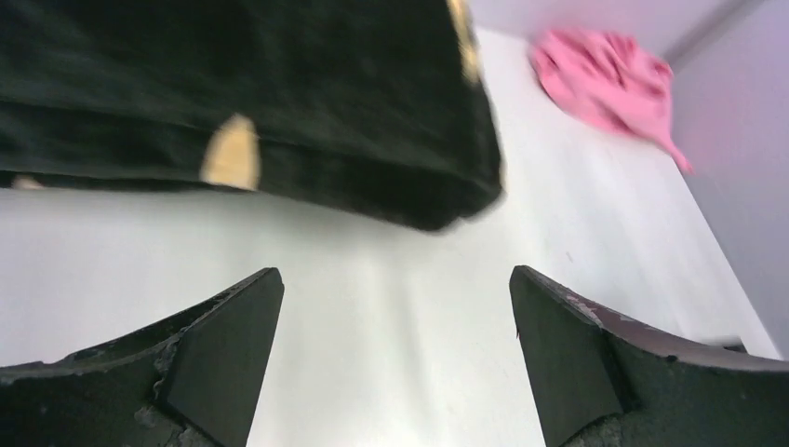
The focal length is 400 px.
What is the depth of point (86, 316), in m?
0.279
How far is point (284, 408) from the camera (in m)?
0.300
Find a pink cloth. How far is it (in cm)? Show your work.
Location: (609, 78)
Edges: (601, 129), (641, 48)
Size in the image = sqrt((641 - 601)^2 + (129 - 48)^2) = 90 px
Actual size: about 14.4 cm
Depth = focal length * actual size / size in the image = 400 * 14.4 / 90 = 64.0 cm
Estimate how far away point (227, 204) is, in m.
0.355
